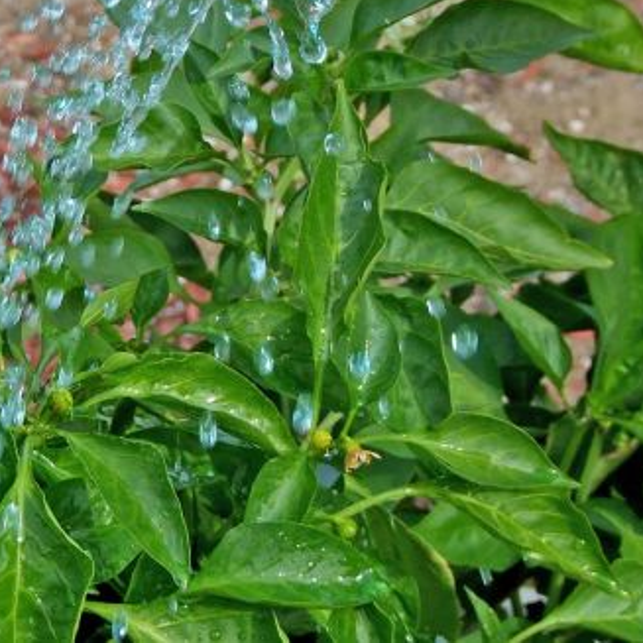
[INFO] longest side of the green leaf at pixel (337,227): 9 cm.
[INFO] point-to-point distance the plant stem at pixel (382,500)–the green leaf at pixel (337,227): 9 cm.
